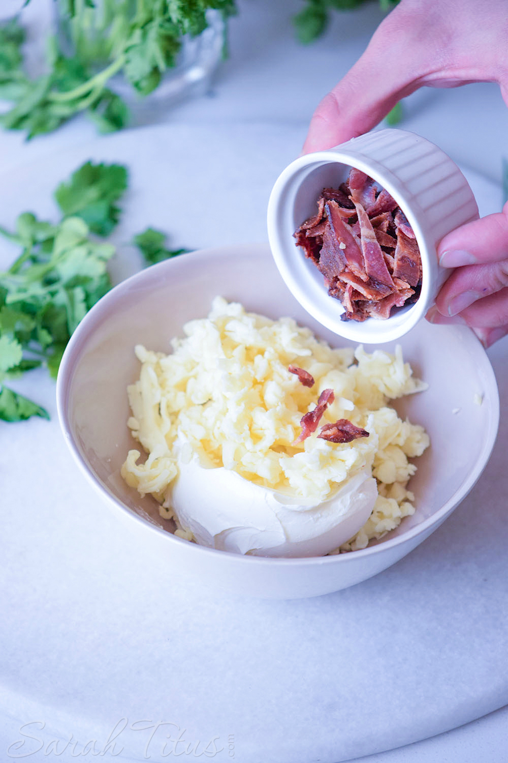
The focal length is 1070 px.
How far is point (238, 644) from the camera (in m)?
0.429
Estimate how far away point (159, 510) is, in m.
0.449
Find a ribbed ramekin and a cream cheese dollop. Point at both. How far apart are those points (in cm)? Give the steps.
Ribbed ramekin: at (413, 195), depth ≈ 39.0 cm
Cream cheese dollop: at (265, 512), depth ≈ 41.2 cm
Difference across the image ≈ 13.0 cm
Depth difference = 41.2 - 39.0 = 2.2 cm
Total distance = √(difference across the image² + depth difference²) = √(13.0² + 2.2²) = 13.2 cm
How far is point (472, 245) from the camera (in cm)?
39.4
